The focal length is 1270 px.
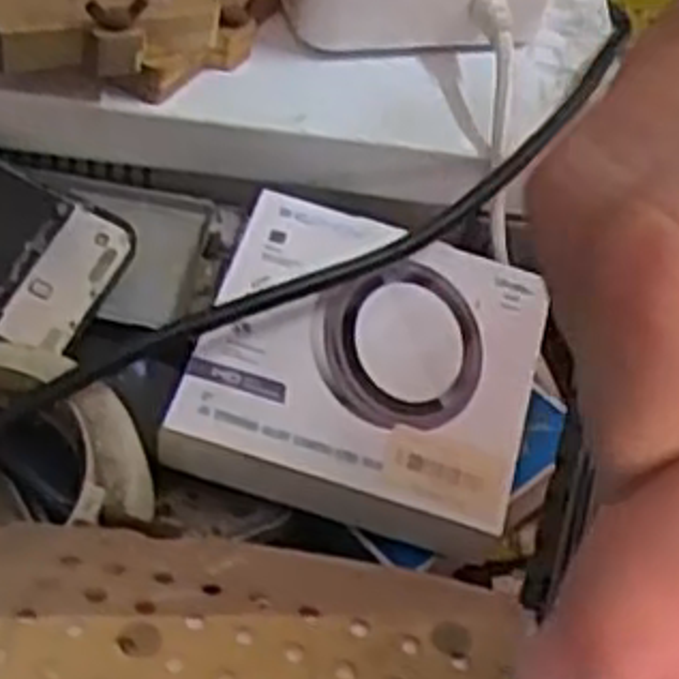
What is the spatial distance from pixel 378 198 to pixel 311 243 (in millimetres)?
55

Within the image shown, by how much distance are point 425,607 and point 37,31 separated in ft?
0.832

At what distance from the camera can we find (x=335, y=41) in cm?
48.2

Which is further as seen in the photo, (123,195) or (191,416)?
(123,195)

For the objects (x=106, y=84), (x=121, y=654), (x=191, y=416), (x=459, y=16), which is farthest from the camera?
(x=459, y=16)

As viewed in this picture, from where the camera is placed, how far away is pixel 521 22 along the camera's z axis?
50.8 centimetres

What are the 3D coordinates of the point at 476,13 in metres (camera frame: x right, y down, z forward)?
(0.052, -0.124, 0.481)

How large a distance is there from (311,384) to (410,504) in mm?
48

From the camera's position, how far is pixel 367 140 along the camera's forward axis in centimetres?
45.6

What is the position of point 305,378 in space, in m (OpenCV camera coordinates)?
(-0.011, 0.012, 0.391)

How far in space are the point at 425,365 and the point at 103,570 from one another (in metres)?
0.172

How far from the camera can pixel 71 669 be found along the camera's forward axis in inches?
9.12

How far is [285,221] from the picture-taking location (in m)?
0.432

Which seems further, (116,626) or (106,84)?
(106,84)

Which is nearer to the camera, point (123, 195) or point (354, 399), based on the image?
point (354, 399)

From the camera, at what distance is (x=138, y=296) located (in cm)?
43.5

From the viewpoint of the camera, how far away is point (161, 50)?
1.458 feet

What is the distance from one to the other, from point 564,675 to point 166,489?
0.262 metres

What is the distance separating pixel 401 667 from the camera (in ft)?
0.794

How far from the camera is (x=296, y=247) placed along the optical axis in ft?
1.389

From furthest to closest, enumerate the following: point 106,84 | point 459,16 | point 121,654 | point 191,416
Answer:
point 459,16
point 106,84
point 191,416
point 121,654

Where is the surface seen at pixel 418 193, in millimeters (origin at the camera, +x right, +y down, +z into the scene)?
(29, -54, 471)

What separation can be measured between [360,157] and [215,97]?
0.188 ft
